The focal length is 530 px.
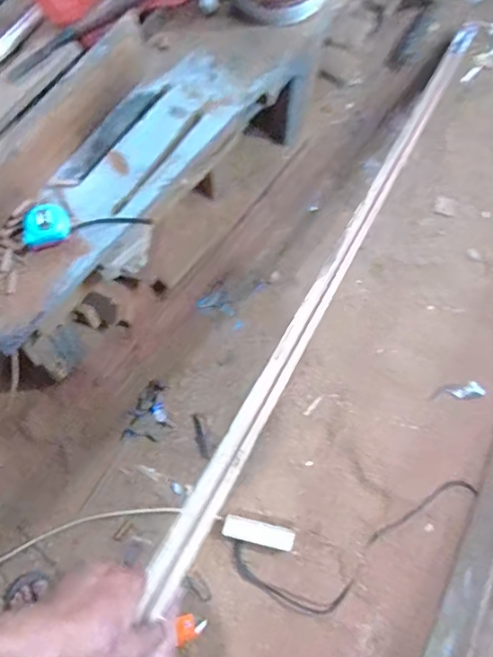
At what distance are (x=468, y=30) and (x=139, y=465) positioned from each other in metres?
1.495

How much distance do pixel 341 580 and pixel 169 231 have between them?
2.886 ft

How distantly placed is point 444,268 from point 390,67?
691 mm

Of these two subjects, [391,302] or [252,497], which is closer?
[252,497]

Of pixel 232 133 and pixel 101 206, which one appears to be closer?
pixel 101 206

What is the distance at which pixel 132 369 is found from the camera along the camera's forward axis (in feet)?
4.204

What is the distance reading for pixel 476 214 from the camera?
5.142ft

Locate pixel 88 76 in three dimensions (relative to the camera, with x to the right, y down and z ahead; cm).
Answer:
(-25.1, -39.6, 84.4)

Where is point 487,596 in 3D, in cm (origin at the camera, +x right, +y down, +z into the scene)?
(49.8, 56.0, 112.0)

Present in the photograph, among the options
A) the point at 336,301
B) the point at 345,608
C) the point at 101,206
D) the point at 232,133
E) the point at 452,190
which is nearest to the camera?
the point at 101,206

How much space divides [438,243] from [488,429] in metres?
0.514

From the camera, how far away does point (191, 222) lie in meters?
1.277

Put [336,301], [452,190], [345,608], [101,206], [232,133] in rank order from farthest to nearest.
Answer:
[452,190]
[336,301]
[345,608]
[232,133]
[101,206]

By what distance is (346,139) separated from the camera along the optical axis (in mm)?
1618

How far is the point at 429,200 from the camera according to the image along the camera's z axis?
4.959ft

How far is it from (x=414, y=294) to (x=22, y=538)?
1163 mm

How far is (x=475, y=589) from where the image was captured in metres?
1.147

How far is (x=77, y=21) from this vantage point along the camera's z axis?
0.877 meters

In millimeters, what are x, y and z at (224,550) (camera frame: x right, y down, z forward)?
(-52, 510, 1197)

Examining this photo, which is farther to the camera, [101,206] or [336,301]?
[336,301]

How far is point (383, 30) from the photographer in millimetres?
1602

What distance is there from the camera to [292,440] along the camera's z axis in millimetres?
1276

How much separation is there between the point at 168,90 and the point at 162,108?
4.3 cm
